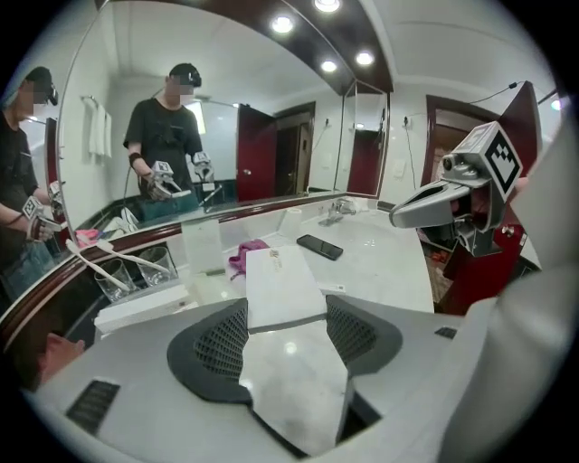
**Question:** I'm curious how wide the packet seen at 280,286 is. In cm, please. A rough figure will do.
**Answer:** About 6 cm.

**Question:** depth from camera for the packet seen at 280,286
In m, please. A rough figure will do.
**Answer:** I'd say 0.12 m.

